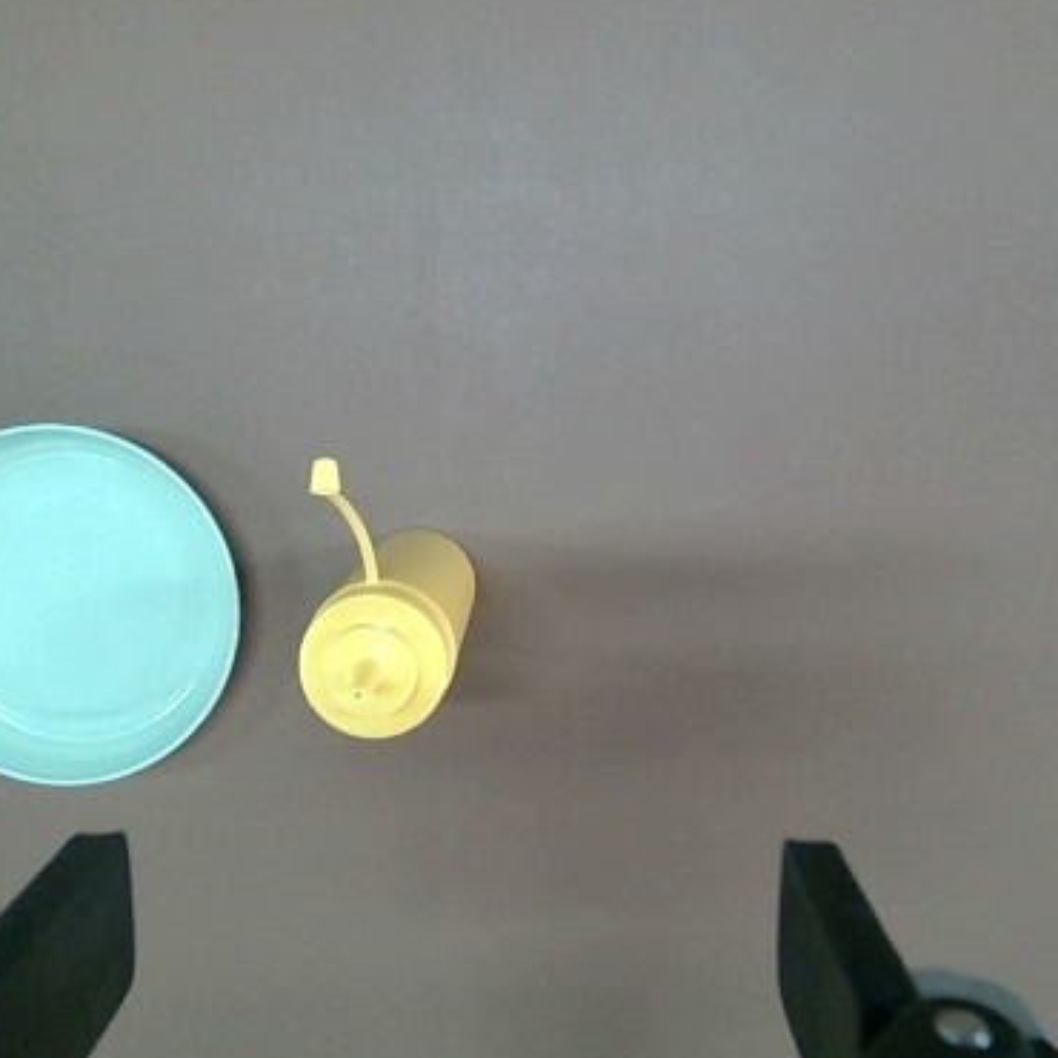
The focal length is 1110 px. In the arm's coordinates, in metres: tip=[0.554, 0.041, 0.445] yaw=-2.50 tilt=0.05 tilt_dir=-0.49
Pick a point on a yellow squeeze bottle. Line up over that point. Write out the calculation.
Yellow squeeze bottle: at (381, 644)
Where the gripper would land: (529, 517)
Offset right in the image ≈ -0.055 m
Offset up in the image ≈ -0.030 m
Image right, in the arm's axes = (cos(yaw), sin(yaw)) = (cos(-2.50), sin(-2.50)) = (-0.801, -0.598)
Image up, in the arm's axes = (-sin(yaw), cos(yaw)) = (0.598, -0.801)
Move = offset right × image right + offset up × image up = -0.055 × (-0.801, -0.598) + (-0.030) × (0.598, -0.801) = (0.026, 0.057) m
Target = tip + move = (0.554, 0.041) + (0.026, 0.057) = (0.580, 0.098) m
Distance to move = √(0.026² + 0.057²) = 0.063 m
Lined up before moving (within 0.02 m)? 0.063 ≥ 0.02, so no
